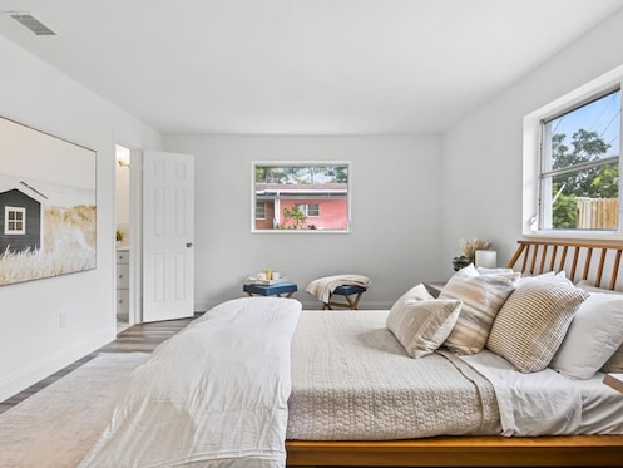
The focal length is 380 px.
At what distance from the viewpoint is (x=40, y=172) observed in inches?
114

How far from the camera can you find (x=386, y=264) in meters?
5.37

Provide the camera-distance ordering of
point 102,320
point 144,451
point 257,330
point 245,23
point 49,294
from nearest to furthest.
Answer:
point 144,451 < point 257,330 < point 245,23 < point 49,294 < point 102,320

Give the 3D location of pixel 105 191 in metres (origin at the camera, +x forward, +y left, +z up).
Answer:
(3.86, 2.10, 0.43)

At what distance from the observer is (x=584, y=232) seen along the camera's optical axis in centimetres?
276

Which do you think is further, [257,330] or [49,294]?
[49,294]

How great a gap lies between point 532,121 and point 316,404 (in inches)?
120

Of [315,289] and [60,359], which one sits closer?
[60,359]

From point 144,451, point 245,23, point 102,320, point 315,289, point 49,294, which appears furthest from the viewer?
point 315,289

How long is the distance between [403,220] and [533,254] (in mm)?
2365

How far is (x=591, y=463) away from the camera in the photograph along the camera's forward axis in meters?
1.53

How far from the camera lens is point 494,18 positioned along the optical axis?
2.38 metres

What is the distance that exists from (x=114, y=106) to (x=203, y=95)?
1086 mm

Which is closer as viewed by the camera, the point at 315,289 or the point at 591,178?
the point at 591,178

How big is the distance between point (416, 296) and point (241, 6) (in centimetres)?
204

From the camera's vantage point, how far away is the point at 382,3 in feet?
7.28

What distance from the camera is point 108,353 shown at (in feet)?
11.6

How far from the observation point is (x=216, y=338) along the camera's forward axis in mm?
1821

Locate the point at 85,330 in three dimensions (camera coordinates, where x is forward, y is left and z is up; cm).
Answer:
(352, 211, -90)

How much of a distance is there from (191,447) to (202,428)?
7cm

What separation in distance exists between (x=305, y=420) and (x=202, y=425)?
0.40 metres

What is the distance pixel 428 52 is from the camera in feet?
9.28

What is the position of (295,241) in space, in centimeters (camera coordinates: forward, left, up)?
(535, 23, -11)
